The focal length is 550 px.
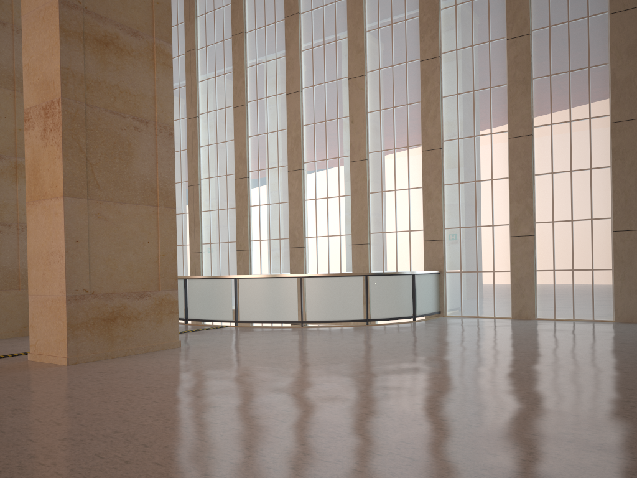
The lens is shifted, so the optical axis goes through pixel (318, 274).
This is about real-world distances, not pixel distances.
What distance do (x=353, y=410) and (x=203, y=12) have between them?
2666cm

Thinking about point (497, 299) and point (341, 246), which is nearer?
point (497, 299)

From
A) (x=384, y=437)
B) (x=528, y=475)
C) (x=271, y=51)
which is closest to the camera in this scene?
(x=528, y=475)

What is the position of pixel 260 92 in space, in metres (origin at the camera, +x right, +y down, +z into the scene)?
(-2.74, -8.68, 26.18)

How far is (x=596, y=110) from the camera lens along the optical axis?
18168 mm

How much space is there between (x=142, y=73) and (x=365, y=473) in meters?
11.5

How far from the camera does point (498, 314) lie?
20.1 m

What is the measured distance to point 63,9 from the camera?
1151 centimetres

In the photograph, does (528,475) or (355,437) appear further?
(355,437)

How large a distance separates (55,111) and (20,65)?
7621mm

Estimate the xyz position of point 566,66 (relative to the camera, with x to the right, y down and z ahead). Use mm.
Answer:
(8401, -7052, 18655)

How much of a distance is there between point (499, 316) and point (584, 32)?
10.0 metres

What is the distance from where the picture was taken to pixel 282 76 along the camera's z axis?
25458 mm

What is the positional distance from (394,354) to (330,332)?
468 cm

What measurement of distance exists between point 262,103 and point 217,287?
10983 millimetres

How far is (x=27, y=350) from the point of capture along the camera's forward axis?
14046 millimetres

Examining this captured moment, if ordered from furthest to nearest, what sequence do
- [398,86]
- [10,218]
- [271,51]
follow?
1. [271,51]
2. [398,86]
3. [10,218]

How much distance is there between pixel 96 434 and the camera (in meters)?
6.45

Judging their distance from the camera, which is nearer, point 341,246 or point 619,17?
point 619,17

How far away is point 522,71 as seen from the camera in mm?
19318

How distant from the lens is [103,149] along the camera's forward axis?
40.3 feet

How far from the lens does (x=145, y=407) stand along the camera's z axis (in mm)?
7686

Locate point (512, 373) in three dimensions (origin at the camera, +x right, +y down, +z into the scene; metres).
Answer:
(3.40, 1.72, 9.65)
